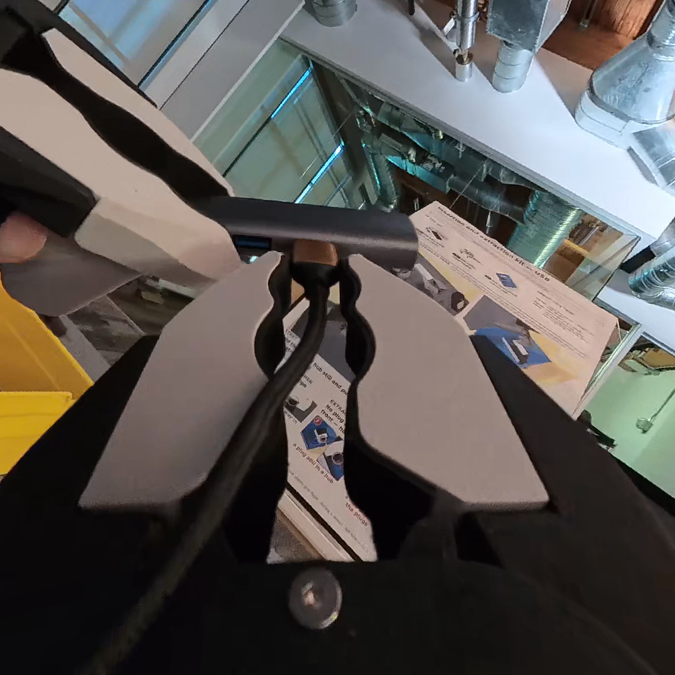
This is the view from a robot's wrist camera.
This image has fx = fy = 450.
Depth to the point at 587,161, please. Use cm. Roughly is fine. Looks like 264 cm.
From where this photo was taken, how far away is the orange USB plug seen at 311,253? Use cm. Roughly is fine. 13 cm from the camera.
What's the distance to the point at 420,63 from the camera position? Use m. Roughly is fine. The depth is 2.92 m.
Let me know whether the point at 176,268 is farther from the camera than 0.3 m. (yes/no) No.
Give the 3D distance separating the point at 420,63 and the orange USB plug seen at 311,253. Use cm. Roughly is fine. ~342 cm
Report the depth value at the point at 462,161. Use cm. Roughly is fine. Its depth is about 386 cm.
